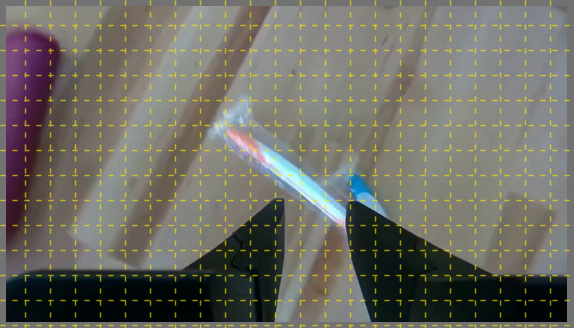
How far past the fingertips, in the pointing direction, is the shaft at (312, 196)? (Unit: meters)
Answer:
0.051 m
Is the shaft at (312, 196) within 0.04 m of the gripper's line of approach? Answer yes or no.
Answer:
Yes
